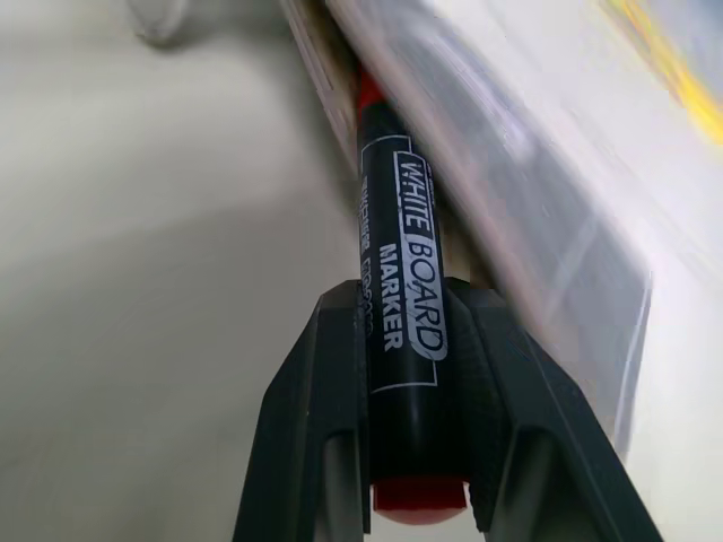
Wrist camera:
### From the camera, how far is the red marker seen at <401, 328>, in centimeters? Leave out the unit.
8.0

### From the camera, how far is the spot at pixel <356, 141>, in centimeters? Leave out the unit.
12.4

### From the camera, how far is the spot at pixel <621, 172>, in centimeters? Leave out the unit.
28.7

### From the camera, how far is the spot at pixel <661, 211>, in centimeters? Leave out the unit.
28.5

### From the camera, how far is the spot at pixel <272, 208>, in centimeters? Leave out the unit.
14.0

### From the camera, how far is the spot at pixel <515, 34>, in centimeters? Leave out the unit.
31.0

